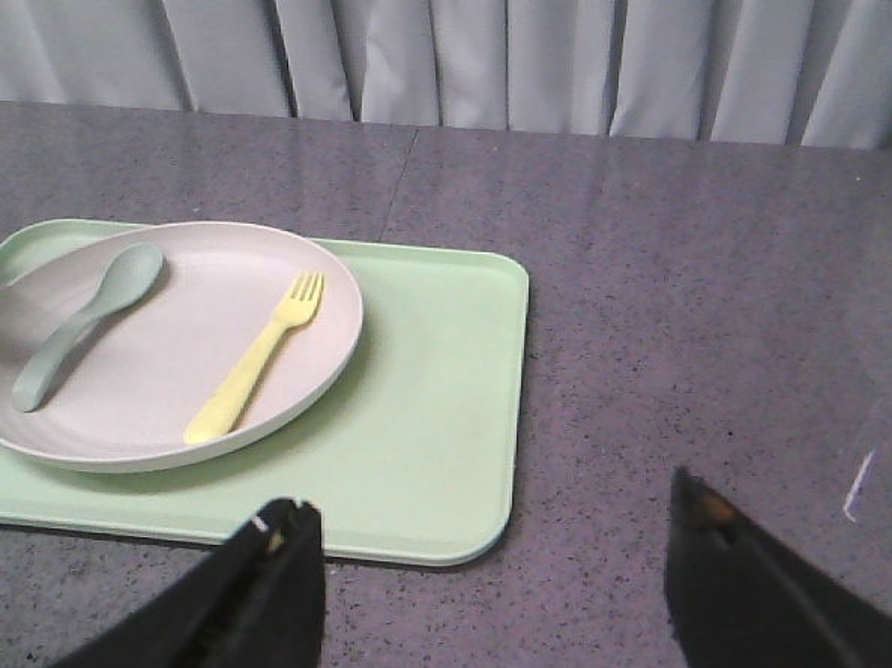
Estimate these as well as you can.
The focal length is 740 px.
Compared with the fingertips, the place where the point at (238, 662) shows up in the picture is lower.
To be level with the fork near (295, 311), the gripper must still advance 14 inches.
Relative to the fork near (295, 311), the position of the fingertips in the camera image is lower.
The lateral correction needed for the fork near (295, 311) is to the left.
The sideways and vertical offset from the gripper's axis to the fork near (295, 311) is 5 inches left and 3 inches down.
